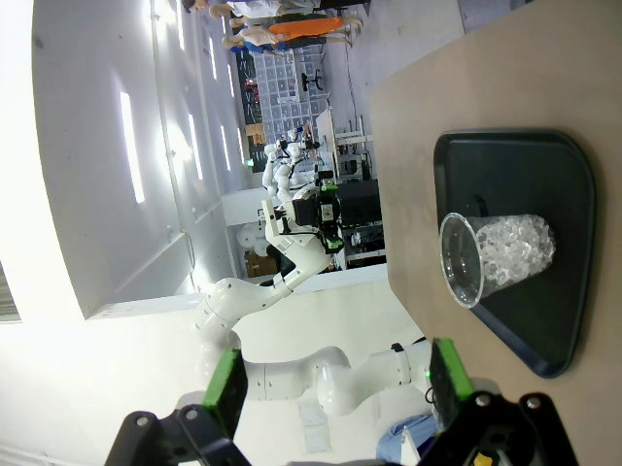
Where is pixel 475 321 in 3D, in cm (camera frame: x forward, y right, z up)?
(50.7, 26.5, -12.5)

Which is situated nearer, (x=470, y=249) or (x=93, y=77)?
(x=470, y=249)

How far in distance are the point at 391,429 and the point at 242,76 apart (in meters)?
6.886

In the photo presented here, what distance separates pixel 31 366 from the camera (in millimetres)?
1971

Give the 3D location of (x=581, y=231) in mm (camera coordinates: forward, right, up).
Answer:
(252, 250, 12)

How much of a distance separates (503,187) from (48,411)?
10.830 ft

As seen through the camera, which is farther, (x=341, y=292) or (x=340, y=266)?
(x=340, y=266)

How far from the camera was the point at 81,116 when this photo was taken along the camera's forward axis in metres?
2.063

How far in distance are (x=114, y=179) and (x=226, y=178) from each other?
3.855 m

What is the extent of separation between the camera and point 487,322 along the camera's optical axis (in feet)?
1.443

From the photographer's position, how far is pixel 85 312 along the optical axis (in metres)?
1.952

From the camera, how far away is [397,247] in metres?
0.898

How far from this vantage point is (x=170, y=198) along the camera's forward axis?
3.791 metres

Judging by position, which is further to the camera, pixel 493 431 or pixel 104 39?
pixel 104 39

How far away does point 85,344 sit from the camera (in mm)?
1943

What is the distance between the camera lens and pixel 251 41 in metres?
3.675

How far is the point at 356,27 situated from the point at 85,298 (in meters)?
3.997

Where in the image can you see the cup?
(495, 254)
